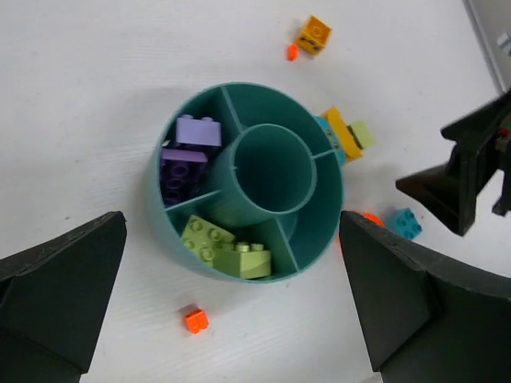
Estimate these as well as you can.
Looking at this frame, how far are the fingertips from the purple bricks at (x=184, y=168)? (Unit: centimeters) About 11.9 cm.
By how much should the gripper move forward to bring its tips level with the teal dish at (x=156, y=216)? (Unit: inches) About 2.2 in.
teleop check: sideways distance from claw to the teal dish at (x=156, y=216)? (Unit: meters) Left: 0.054 m.
